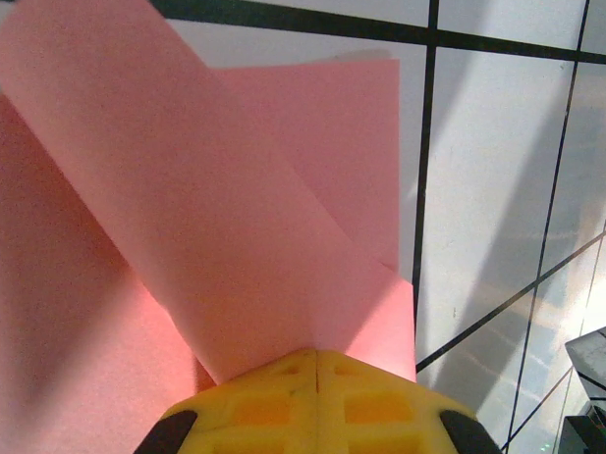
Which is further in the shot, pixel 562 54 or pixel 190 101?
pixel 562 54

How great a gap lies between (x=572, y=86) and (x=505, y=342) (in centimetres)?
11.4

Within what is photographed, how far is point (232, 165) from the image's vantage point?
66 millimetres

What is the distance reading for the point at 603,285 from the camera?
10.97 inches

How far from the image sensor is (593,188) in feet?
0.683

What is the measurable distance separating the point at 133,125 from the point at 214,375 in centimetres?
4.8

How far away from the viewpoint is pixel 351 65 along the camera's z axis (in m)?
0.081

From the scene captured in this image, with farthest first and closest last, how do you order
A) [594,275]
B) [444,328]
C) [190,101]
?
[594,275] > [444,328] > [190,101]

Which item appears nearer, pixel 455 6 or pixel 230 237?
pixel 230 237

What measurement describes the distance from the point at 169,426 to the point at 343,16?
8.0cm

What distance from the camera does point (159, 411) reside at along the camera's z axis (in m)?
0.071

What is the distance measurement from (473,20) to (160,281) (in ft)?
0.340

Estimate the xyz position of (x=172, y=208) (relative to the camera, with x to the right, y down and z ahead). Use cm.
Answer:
(-2.1, -0.3, 6.1)

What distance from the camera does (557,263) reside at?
7.82 inches

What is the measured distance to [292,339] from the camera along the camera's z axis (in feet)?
0.276

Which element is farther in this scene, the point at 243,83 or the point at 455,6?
the point at 455,6

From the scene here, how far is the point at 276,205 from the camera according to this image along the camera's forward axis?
74 mm

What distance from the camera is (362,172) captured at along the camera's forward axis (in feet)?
0.297

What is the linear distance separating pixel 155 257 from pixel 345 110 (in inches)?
1.92

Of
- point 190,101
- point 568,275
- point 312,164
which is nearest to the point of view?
point 190,101

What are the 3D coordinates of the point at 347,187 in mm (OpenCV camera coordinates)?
(10, -9, 88)

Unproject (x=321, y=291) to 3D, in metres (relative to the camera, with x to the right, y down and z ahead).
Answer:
(0.004, 0.015, 0.088)

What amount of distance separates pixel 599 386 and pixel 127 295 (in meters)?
0.125
